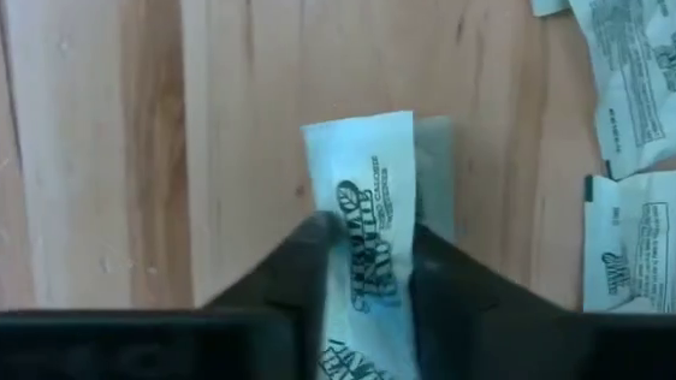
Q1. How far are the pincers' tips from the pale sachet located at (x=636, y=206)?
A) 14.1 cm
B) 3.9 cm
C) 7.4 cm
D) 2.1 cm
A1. C

